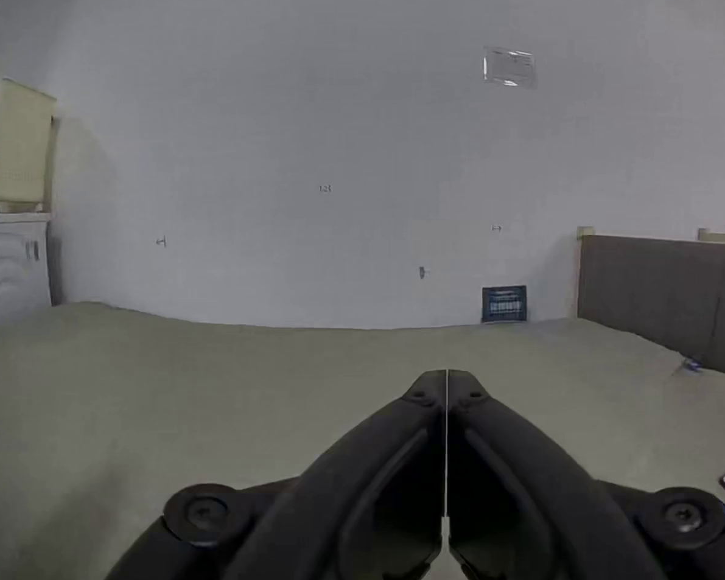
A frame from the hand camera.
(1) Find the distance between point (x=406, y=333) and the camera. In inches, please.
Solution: 43.2 inches.
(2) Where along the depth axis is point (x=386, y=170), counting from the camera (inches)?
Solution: 44.0 inches.
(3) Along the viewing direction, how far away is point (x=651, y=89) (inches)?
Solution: 39.2 inches.
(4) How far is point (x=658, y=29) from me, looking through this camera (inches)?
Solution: 36.1 inches.
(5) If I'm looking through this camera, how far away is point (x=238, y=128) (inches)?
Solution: 43.3 inches.
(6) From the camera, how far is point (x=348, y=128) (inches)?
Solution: 43.0 inches.
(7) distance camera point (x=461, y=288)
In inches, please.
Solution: 46.7 inches.
